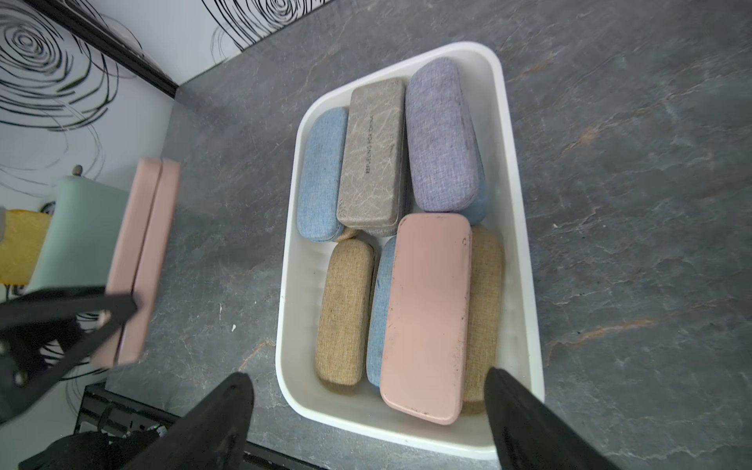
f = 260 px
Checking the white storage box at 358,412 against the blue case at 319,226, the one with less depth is the white storage box.
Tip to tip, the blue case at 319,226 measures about 15.3 cm.
